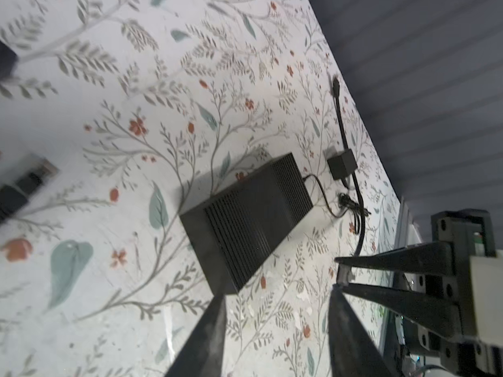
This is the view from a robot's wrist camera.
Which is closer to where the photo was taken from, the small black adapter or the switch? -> The switch.
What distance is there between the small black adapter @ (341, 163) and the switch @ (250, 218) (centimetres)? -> Approximately 23.1 cm.
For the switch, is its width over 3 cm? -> Yes.
